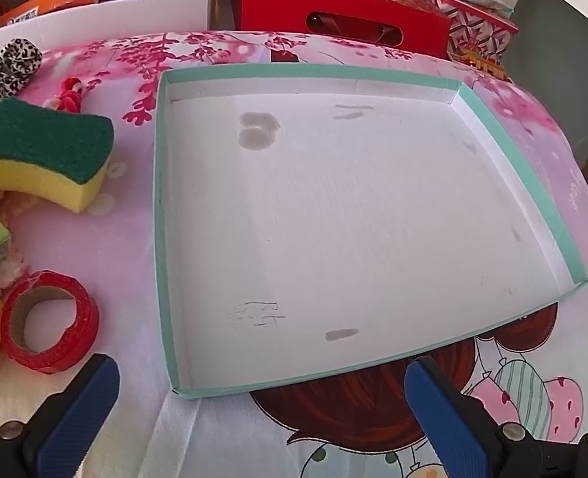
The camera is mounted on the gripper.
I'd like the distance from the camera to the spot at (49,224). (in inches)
7.2 inches

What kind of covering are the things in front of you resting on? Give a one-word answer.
Cloth

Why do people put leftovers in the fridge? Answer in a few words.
To slow down spoiling

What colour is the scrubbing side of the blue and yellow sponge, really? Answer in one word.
Green

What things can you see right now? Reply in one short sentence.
I see a shallow box, a sponge, a roll of tape and some partly visible items around the edges, all on a patterned cloth.

